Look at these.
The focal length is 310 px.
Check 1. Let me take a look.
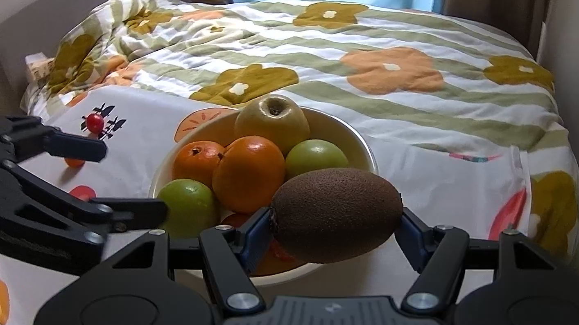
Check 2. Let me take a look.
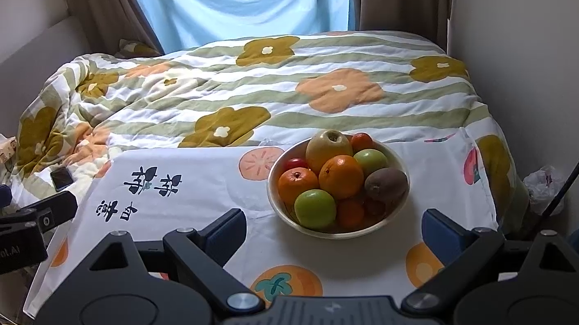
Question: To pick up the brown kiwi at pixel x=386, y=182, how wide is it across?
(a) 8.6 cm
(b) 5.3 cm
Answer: b

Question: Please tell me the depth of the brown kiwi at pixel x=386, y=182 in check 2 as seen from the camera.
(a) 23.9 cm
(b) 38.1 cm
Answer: b

